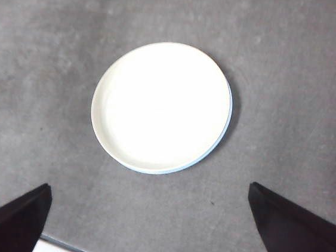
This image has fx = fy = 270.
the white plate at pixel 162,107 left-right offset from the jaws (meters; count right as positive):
0.02
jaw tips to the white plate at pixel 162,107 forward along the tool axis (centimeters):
29
